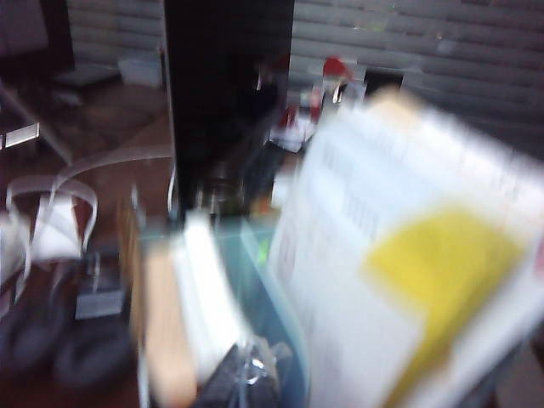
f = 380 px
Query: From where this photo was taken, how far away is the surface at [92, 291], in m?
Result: 0.538 m or so.
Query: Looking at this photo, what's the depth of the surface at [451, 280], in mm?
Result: About 236 mm from the camera.
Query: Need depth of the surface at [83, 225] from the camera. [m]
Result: The surface at [83, 225] sits about 0.737 m away.
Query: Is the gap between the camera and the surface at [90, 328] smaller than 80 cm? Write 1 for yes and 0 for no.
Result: 1
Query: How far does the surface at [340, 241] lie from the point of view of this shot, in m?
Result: 0.312 m, roughly.
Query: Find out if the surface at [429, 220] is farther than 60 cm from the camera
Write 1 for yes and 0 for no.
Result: 0
